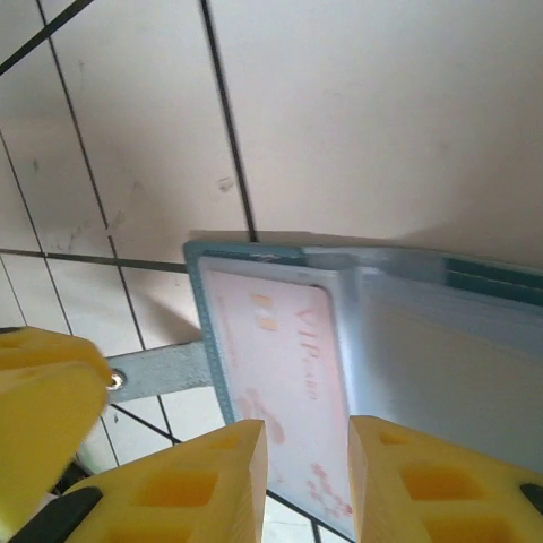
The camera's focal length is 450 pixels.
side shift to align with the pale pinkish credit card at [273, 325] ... Left: 1 centimeter
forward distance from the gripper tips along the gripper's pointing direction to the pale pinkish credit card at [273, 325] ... 5 centimeters
